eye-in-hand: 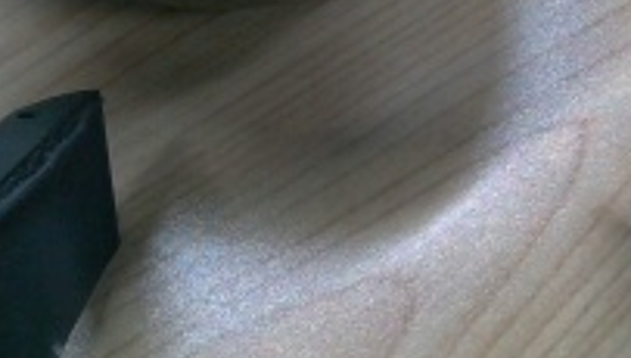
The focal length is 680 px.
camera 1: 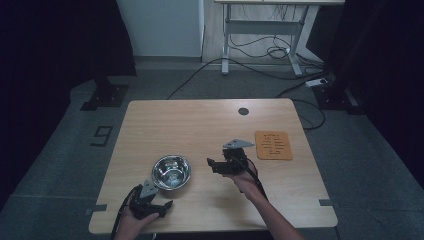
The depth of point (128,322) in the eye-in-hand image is 9.8 cm.
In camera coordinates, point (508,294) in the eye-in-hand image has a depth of 9.8 cm.
